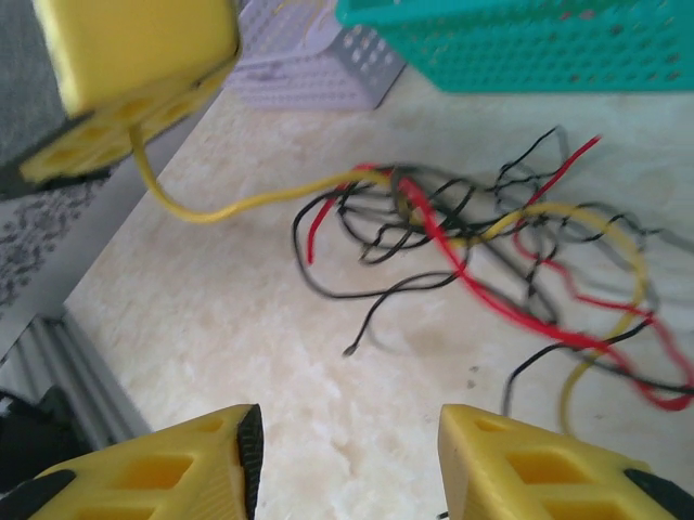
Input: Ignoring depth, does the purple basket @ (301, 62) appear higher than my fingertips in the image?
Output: yes
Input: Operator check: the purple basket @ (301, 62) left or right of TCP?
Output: left
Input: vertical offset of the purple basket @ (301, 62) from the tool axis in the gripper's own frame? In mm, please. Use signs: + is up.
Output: +70
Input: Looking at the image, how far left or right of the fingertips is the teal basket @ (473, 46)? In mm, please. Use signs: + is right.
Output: +82
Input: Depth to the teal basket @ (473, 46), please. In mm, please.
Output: 275
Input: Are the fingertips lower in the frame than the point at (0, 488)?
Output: no
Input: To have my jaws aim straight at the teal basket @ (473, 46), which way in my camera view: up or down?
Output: up
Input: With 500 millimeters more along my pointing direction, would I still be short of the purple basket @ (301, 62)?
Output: no
